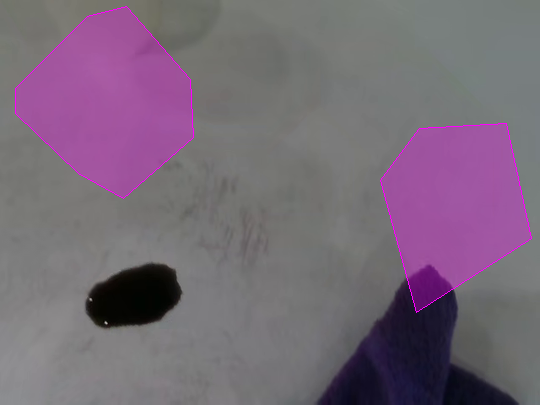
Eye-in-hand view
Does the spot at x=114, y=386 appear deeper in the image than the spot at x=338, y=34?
no
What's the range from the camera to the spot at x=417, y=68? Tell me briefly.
It's about 11.9 inches away.
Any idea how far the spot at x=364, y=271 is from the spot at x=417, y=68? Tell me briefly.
Roughly 5.1 inches in a straight line.
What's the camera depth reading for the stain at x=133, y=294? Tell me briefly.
Estimated at 9.3 inches.
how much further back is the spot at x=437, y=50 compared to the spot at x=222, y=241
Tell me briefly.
2.3 inches more distance.
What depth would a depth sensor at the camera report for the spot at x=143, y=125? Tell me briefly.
Looks like 10.7 inches.
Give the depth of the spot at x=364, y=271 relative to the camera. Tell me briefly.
Approximately 9.8 inches.
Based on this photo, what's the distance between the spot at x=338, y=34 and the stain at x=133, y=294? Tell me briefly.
roughly 7.5 inches
